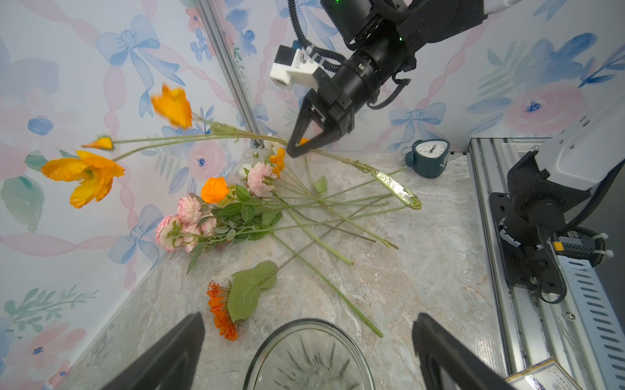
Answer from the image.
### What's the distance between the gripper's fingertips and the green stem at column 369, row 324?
322 mm

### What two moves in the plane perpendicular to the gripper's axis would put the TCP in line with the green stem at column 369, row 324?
right by 103 mm, down by 250 mm

